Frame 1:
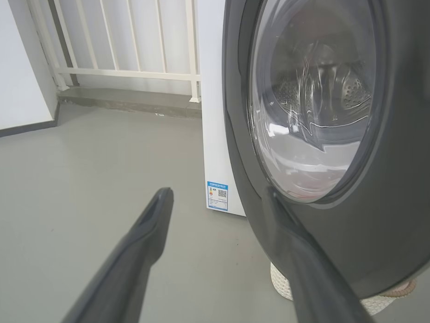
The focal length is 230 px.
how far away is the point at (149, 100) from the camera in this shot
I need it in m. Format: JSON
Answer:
{"estimate_m": 1.486}
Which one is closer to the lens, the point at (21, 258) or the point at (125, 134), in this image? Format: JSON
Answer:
{"estimate": "point at (21, 258)"}
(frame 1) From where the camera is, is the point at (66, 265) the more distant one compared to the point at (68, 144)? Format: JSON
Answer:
{"estimate": false}
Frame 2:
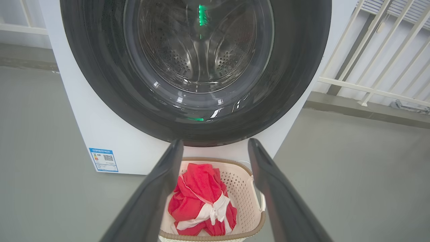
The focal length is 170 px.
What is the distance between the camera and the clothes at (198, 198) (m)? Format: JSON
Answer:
{"estimate_m": 0.403}
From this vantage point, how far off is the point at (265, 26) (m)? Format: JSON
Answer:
{"estimate_m": 0.326}
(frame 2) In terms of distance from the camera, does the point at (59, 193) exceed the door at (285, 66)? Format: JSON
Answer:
{"estimate": true}
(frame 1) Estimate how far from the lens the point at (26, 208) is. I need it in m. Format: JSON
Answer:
{"estimate_m": 0.782}
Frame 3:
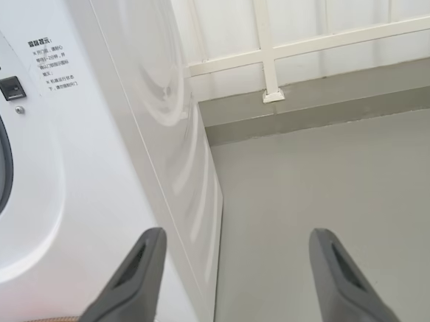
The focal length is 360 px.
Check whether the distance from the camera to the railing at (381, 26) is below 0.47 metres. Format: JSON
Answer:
{"estimate": false}
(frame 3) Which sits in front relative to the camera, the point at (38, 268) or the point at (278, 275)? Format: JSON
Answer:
{"estimate": "point at (38, 268)"}
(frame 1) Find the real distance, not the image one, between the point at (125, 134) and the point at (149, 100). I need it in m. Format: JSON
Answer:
{"estimate_m": 0.347}
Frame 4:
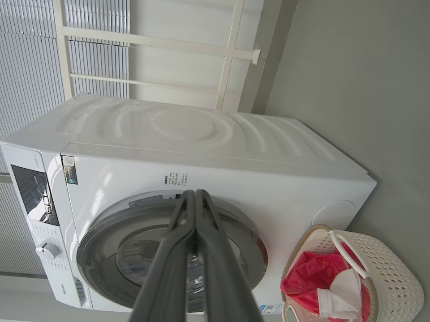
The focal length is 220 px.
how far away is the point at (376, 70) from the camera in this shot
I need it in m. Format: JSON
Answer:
{"estimate_m": 0.566}
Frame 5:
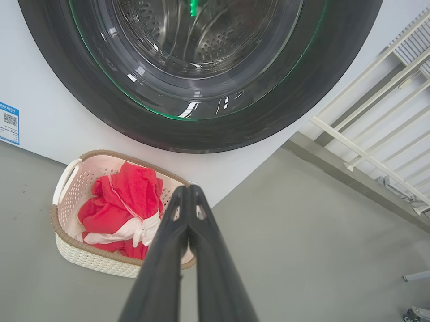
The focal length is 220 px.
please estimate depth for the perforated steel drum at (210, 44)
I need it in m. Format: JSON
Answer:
{"estimate_m": 0.380}
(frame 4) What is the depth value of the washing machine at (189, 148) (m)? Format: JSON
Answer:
{"estimate_m": 0.499}
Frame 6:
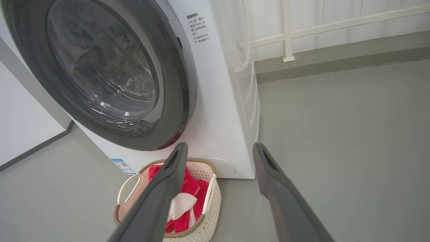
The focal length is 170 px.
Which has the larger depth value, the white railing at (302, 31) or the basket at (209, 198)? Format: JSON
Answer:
{"estimate": "white railing"}
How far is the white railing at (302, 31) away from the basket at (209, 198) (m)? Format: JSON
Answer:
{"estimate_m": 1.047}
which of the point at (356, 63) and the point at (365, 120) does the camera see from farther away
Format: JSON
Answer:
{"estimate": "point at (356, 63)"}
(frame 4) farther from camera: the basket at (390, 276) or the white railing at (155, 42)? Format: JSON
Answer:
{"estimate": "white railing"}
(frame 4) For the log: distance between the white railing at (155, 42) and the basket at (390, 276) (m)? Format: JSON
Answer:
{"estimate_m": 1.186}
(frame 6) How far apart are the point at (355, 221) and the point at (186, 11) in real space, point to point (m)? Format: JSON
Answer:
{"estimate_m": 0.599}
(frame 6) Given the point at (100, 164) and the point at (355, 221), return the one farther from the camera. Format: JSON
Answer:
{"estimate": "point at (100, 164)"}
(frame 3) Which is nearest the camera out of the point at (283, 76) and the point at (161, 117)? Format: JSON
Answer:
{"estimate": "point at (161, 117)"}
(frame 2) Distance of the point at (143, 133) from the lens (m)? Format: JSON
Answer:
{"estimate_m": 0.459}
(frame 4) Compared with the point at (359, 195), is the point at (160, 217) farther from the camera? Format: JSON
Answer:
{"estimate": false}
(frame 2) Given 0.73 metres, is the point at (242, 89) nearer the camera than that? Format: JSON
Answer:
{"estimate": true}
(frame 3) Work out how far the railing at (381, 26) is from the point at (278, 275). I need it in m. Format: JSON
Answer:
{"estimate_m": 0.866}
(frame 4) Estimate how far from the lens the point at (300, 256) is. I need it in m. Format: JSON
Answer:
{"estimate_m": 0.596}
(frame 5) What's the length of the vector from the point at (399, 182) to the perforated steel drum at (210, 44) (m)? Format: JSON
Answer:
{"estimate_m": 2.173}
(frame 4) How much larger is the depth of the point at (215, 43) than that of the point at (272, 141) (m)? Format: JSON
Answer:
{"estimate_m": 0.520}
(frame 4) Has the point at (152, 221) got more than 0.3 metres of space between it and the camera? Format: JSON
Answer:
{"estimate": true}
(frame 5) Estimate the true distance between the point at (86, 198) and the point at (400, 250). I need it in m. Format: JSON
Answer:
{"estimate_m": 1.789}
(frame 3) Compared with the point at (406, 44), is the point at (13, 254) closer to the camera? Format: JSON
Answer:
{"estimate": true}
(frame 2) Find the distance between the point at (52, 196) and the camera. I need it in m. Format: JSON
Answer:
{"estimate_m": 0.464}
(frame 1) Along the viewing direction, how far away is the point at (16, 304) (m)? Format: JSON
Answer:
{"estimate_m": 0.515}
